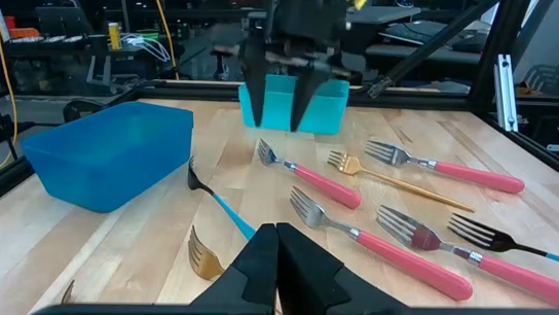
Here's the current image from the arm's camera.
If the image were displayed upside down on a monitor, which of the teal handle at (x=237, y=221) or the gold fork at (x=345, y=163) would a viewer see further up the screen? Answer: the teal handle
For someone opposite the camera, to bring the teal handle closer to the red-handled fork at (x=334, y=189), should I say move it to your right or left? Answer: left
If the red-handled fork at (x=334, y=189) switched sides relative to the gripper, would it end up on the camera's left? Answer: yes
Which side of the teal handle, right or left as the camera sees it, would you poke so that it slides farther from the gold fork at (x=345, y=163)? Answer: right
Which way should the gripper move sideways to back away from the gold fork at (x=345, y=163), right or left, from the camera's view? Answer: left
